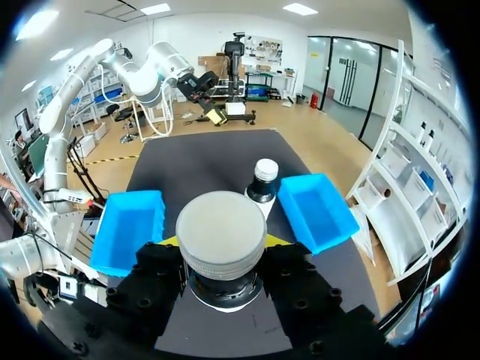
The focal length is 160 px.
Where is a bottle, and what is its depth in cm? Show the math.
Location: (262, 191)
Opposite edges: (251, 183), (275, 192)
Size in pixels = sqrt((275 - 251)^2 + (192 - 183)^2) = 26 px
Physical size ≈ 5.0 cm
Depth = focal length * physical size / size in pixels = 160 * 5.0 / 26 = 30.8 cm
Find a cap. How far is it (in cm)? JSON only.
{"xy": [265, 168], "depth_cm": 26.7}
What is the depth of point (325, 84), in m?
3.197
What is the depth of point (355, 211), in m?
1.131
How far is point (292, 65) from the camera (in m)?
3.625
